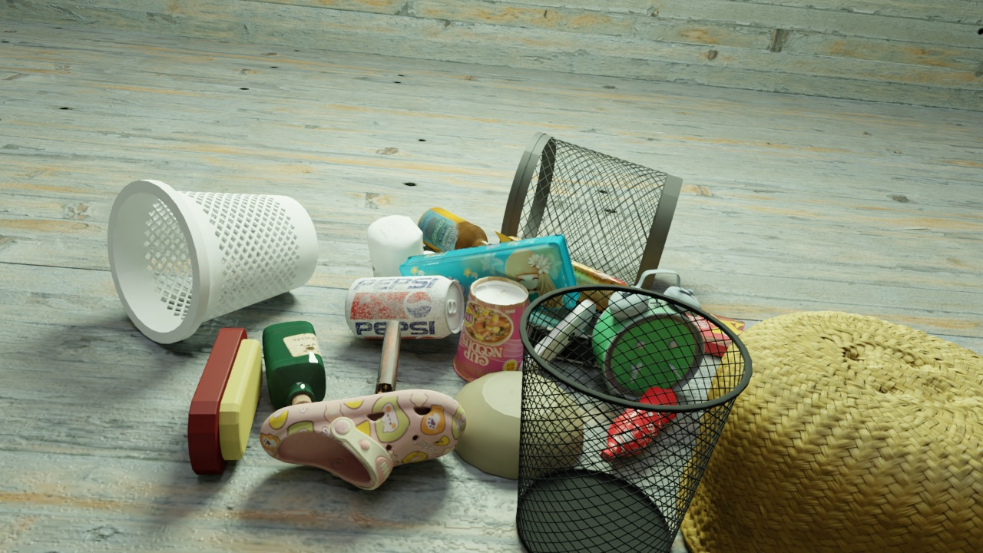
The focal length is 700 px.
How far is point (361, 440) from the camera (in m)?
0.635
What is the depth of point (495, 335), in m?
0.811
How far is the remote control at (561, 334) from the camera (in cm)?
86.3
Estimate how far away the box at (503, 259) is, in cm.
90.9
